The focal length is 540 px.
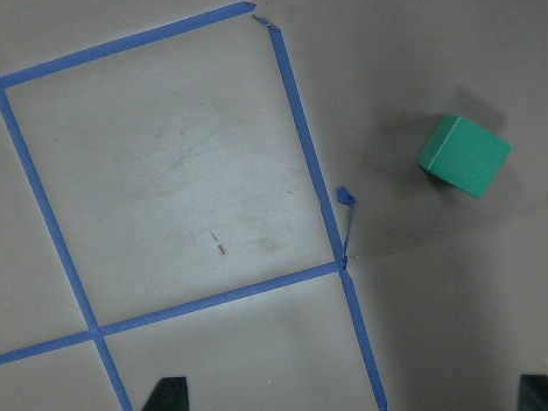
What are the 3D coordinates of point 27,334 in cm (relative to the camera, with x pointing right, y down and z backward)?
(-22.8, 12.0, -52.4)

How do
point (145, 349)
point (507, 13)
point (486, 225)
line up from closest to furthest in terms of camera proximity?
point (507, 13), point (486, 225), point (145, 349)

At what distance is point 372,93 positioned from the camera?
1.481ft

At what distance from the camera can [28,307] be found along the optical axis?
20.38 inches

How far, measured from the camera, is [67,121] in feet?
1.56

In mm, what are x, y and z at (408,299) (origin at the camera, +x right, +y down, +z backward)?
(124, 87, -491)

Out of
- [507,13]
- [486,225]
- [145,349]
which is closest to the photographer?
[507,13]

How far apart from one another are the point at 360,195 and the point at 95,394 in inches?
12.47

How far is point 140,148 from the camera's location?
0.48 m

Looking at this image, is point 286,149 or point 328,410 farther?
point 328,410

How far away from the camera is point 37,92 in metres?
0.47

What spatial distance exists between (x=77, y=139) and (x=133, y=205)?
7.3 cm

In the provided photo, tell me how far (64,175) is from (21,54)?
106 millimetres

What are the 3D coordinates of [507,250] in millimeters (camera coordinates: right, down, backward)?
(210, 41, -474)

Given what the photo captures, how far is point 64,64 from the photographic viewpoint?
0.46 metres

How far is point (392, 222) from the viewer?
47.6 centimetres

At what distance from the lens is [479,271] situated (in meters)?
0.48

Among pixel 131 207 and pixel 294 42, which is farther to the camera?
pixel 131 207

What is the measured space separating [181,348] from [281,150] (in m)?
0.21

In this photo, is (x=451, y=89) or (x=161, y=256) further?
(x=161, y=256)

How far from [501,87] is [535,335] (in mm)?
233

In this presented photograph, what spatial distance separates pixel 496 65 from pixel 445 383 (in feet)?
0.97

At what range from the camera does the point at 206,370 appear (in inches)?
20.50
